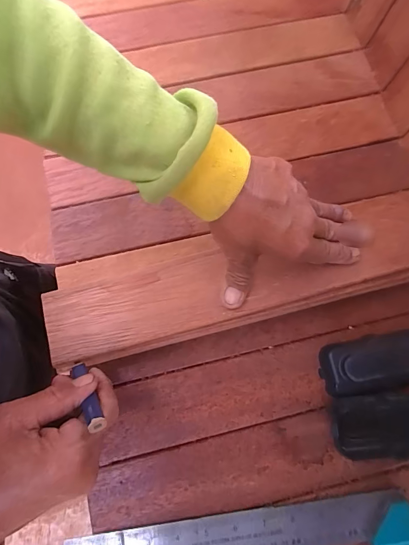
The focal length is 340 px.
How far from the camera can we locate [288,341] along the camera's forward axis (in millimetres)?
345

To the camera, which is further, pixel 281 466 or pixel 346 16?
pixel 346 16

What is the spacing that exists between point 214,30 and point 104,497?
1.826ft

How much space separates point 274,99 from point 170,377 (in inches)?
13.84

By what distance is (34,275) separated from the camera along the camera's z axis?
0.497 m

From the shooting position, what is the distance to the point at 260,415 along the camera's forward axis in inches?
12.76

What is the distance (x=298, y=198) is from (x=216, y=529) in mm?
286

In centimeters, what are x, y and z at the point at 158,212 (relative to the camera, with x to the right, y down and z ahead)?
(-5.1, -6.7, 38.3)

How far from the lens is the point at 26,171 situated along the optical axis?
4.590 feet

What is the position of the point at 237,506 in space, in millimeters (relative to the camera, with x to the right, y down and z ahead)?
(29, 208, 300)

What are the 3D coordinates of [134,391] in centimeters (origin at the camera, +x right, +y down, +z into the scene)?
(-6.8, 11.5, 32.9)

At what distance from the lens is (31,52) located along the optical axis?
0.547 ft

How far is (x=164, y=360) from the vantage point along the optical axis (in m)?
0.339

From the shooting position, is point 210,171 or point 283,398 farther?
point 283,398

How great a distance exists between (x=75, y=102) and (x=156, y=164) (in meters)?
0.051

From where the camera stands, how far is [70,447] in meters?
0.197

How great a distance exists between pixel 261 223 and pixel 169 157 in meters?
0.073

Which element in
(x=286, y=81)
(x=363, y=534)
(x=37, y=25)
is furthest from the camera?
(x=286, y=81)

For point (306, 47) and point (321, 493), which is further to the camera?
point (306, 47)

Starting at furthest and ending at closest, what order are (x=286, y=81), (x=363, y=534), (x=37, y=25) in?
(x=286, y=81) > (x=363, y=534) > (x=37, y=25)

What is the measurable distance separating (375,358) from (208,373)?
0.158m

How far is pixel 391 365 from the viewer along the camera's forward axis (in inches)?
12.29

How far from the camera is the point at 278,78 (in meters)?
0.436
